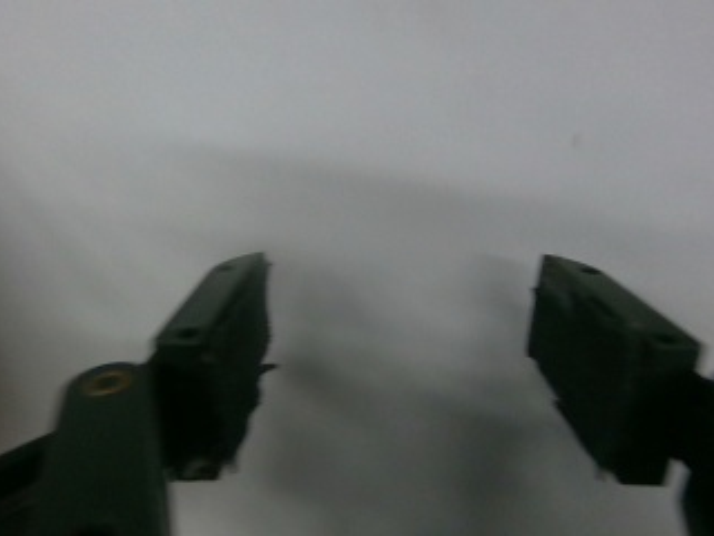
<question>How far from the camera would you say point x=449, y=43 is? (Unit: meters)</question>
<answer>0.158 m</answer>
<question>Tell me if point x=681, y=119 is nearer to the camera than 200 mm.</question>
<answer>yes</answer>
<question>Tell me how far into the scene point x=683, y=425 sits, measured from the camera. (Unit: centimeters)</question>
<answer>6.9 cm</answer>
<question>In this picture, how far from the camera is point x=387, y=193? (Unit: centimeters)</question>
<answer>13.6 cm</answer>
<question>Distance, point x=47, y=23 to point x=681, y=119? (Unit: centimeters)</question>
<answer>20.6 cm</answer>
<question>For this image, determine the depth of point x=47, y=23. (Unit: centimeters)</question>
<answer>16.0 cm</answer>
